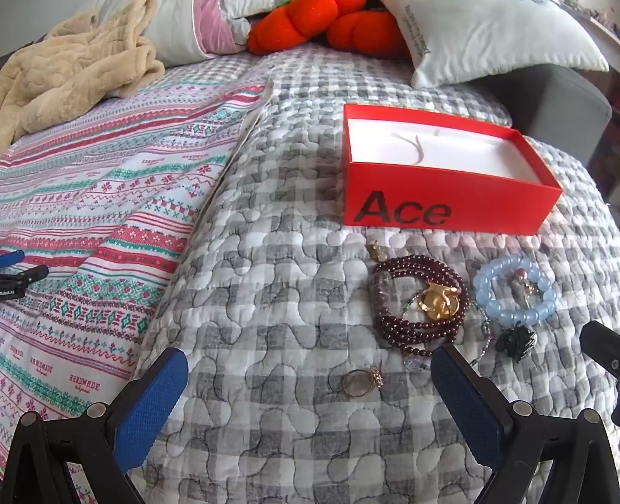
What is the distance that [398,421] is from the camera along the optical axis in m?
0.131

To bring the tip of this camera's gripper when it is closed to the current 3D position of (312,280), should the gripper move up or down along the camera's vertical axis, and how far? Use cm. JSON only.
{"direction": "up", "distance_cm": 2.2}

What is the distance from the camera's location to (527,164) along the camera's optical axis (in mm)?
198

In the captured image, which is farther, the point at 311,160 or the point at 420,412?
the point at 311,160

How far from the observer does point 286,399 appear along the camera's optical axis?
0.461ft

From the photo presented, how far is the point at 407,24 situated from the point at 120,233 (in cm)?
58.9

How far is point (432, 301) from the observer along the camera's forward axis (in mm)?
171

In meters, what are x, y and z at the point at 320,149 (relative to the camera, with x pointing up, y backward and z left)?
(0.113, -0.274, -0.010)

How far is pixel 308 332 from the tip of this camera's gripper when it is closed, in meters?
0.034

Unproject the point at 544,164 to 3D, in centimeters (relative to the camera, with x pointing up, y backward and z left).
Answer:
(8.4, -17.8, -20.4)

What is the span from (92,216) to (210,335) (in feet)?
0.981

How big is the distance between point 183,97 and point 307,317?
54.3cm

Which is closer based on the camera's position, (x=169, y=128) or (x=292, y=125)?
(x=292, y=125)

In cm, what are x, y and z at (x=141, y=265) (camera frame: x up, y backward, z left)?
(-0.4, -25.6, 17.3)

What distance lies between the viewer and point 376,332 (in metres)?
0.163

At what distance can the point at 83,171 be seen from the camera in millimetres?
388

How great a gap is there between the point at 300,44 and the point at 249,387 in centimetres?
79.1

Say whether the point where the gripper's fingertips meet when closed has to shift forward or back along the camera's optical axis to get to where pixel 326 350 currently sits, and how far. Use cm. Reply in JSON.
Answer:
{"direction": "forward", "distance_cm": 2.6}

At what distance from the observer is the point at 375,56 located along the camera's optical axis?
0.530m

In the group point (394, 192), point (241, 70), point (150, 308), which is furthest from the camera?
point (241, 70)

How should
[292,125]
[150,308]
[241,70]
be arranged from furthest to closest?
[241,70]
[292,125]
[150,308]

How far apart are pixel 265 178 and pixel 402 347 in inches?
7.31

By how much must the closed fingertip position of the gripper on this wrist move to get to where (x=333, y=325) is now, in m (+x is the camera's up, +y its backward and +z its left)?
(-0.003, -0.035, -0.013)

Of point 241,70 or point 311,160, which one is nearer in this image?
point 311,160

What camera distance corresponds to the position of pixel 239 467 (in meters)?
0.118

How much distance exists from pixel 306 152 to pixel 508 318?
0.232 metres

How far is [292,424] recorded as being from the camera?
132 millimetres
